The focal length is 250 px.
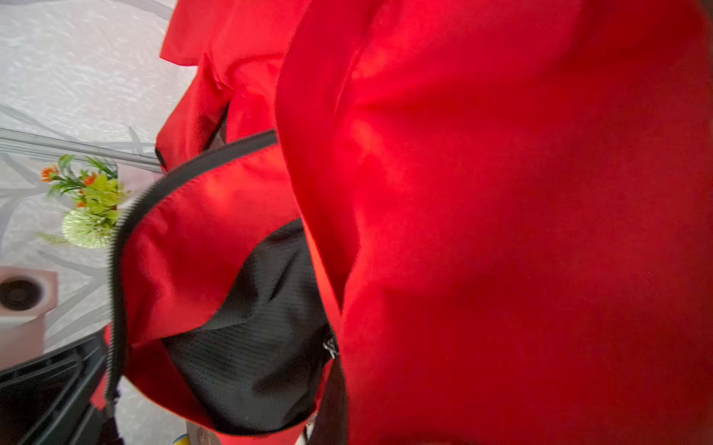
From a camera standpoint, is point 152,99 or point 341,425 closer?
point 341,425

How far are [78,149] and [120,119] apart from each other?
131 mm

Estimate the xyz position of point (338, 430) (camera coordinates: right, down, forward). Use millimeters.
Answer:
(-2, 47, 61)

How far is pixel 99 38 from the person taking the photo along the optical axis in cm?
45.5

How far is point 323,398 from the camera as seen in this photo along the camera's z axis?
0.233ft

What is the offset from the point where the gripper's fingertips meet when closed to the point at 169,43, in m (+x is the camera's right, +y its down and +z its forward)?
(-0.233, -0.274, 0.234)

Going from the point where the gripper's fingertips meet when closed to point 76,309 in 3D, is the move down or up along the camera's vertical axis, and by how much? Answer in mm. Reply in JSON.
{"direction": "down", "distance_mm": 112}

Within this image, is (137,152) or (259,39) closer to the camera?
(259,39)

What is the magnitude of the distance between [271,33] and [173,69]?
48.4 cm

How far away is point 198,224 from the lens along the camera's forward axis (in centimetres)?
11.4

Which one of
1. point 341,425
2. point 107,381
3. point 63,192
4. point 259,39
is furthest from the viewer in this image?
point 63,192

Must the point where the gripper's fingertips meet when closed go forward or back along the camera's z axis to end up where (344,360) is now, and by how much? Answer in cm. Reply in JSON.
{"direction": "back", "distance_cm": 2.4}

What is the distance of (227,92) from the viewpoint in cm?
33.5

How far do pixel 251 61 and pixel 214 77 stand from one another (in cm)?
9.1

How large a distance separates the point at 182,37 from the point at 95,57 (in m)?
0.326

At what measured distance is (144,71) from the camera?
52.3 centimetres

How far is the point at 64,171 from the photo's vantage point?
0.401m

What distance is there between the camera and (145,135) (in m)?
0.642

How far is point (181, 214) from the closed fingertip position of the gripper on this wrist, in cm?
9.0

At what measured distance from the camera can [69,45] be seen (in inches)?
17.71

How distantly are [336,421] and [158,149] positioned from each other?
70.1 centimetres

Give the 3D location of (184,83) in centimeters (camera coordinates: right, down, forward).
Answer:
(-36.9, -30.0, 56.6)

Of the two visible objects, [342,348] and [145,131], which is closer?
[342,348]

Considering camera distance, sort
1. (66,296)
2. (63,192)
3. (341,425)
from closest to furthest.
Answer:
(341,425), (63,192), (66,296)

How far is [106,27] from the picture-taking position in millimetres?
445

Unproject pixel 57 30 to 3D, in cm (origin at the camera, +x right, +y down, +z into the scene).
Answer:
(-49.6, -31.4, 42.9)

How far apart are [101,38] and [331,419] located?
2.280 ft
